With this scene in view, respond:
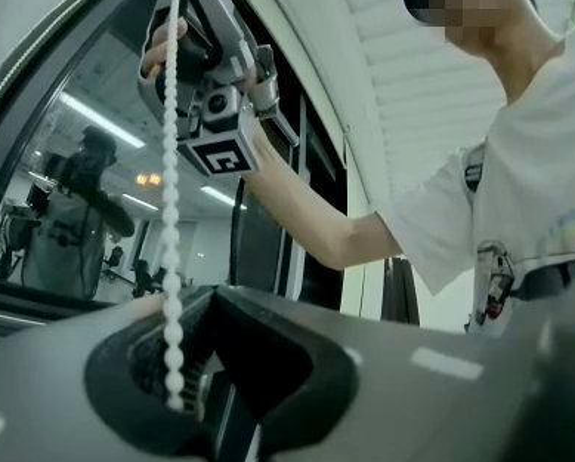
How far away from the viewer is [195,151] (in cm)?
17.6

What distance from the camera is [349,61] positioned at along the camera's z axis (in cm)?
117.6

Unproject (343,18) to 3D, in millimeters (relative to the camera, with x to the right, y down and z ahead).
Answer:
(425, -1163, 972)

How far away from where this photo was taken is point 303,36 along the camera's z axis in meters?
0.911

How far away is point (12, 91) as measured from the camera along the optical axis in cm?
9.2

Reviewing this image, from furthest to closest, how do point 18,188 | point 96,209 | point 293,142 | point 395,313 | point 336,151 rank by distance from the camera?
point 395,313
point 336,151
point 293,142
point 96,209
point 18,188

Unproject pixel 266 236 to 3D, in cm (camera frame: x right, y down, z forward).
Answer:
(-6.3, 1.7, 70.7)

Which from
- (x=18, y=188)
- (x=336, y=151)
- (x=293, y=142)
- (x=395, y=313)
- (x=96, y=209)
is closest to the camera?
(x=18, y=188)

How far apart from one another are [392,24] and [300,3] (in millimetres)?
700

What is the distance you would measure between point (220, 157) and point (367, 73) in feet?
5.847

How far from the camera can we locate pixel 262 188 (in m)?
0.282

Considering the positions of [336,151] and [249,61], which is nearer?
[249,61]

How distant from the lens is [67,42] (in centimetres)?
13.5

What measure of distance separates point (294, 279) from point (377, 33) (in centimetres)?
154.5

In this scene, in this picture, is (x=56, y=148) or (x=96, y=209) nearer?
(x=56, y=148)

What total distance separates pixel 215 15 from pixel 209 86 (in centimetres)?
6.6

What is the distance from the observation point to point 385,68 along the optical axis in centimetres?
140.6

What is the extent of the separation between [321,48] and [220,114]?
4.157ft

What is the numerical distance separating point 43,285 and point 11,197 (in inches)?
5.24

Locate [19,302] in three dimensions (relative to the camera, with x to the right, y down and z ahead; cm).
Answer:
(-33.0, 12.6, 16.2)

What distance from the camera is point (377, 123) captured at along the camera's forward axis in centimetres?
196.0

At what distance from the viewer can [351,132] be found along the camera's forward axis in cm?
175.3
